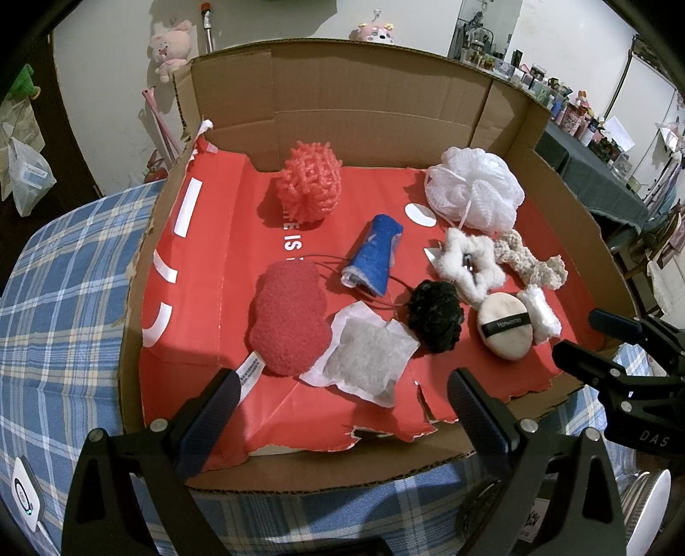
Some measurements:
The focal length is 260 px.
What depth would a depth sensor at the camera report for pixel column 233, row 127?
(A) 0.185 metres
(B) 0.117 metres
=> A
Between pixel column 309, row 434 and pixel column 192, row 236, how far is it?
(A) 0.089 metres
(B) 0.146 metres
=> B
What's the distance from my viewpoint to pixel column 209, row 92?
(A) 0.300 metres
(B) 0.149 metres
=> B
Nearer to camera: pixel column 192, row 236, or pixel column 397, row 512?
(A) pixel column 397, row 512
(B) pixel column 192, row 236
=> A
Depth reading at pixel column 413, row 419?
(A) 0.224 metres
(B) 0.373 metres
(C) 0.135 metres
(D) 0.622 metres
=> C
